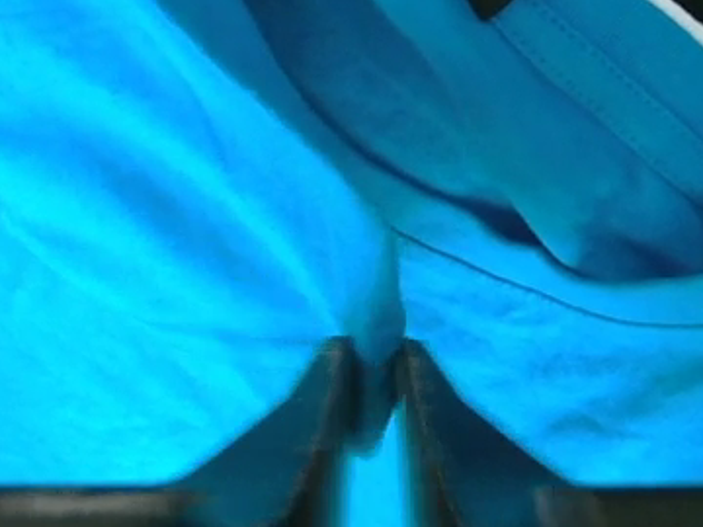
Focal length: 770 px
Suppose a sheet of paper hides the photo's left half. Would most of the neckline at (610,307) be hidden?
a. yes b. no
b.

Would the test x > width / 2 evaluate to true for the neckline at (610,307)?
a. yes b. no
a.

